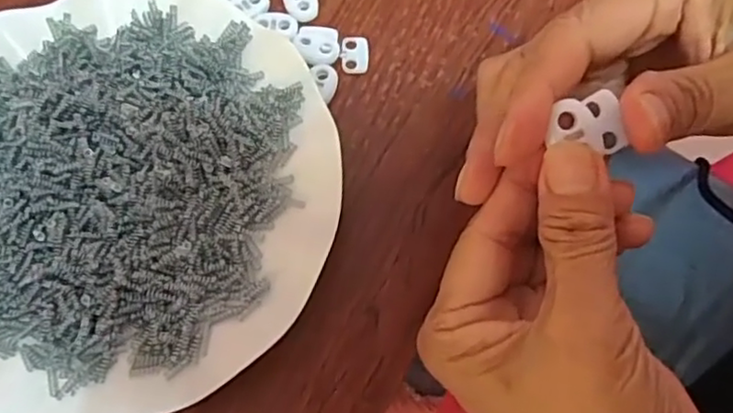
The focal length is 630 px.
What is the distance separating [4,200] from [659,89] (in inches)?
9.65

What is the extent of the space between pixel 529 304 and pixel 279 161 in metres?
0.114

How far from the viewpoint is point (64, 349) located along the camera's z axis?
23.4cm

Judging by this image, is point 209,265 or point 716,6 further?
point 209,265

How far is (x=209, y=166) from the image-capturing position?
10.28 inches

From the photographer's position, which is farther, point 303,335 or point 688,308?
point 688,308

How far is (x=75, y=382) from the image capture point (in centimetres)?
23.2

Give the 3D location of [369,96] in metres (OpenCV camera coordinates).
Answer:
(0.001, -0.051, 0.292)

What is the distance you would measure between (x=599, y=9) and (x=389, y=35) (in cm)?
12.1

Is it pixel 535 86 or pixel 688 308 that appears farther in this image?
pixel 688 308

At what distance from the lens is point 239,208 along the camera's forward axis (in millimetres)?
258

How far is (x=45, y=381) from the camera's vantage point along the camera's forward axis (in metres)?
0.231

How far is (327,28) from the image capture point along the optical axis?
295 millimetres

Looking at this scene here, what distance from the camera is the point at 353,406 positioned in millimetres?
252

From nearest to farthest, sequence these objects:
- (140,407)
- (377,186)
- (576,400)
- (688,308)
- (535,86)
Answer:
(576,400) < (535,86) < (140,407) < (377,186) < (688,308)

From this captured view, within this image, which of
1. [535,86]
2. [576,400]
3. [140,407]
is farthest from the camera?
[140,407]

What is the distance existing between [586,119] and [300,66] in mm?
126

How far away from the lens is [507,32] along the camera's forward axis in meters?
0.305

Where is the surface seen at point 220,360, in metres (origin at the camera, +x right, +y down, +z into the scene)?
(-0.055, 0.058, 0.233)

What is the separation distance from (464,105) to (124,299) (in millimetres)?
171

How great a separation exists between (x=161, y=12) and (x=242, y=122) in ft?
0.215

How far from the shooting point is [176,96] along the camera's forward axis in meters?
0.268

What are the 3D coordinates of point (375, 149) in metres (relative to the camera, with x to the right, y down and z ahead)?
(0.004, -0.026, 0.285)
